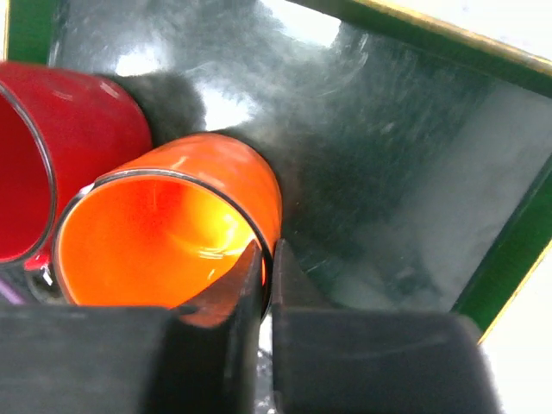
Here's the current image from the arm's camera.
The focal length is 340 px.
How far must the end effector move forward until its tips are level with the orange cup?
2.4 centimeters
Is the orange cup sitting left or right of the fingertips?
left
